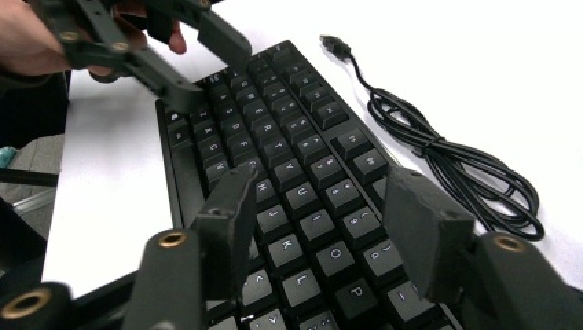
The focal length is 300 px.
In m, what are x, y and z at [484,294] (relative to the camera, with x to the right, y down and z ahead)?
(0.039, 0.026, 0.060)

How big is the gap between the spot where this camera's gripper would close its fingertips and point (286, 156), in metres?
0.07

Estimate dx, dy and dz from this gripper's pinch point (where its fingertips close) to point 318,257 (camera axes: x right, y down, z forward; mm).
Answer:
(4, 36, 24)

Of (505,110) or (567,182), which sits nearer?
(567,182)

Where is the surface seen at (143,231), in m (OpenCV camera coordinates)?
(-0.094, 0.043, 0.191)

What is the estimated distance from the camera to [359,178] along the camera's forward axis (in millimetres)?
160

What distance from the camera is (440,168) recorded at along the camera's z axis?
169mm

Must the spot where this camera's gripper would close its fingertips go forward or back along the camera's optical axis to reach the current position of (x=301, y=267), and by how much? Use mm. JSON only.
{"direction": "forward", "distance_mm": 25}

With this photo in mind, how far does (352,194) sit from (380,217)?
0.057 ft

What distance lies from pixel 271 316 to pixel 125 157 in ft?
0.60

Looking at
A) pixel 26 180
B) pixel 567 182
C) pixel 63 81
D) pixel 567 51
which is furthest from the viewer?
pixel 26 180

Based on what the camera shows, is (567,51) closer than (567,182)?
No

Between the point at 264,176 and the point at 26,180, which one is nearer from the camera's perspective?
the point at 264,176

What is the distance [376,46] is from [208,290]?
0.25 meters

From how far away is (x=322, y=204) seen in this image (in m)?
0.16

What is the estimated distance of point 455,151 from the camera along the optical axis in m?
0.17

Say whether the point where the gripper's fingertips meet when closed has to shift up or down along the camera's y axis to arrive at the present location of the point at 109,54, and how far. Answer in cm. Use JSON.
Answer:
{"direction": "up", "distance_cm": 6.7}

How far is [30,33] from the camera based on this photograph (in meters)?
0.18

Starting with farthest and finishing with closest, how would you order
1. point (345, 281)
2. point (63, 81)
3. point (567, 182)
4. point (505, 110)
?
1. point (63, 81)
2. point (505, 110)
3. point (567, 182)
4. point (345, 281)

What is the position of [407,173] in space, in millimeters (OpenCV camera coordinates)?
(36, 3, 93)

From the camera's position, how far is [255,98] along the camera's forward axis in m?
0.22

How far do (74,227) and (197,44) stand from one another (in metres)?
0.22

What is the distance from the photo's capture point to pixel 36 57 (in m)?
0.21

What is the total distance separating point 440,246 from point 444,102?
0.550 feet

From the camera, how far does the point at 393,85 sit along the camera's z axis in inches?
8.93

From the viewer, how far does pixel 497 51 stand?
22.6 centimetres

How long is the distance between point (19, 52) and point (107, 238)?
0.14 metres
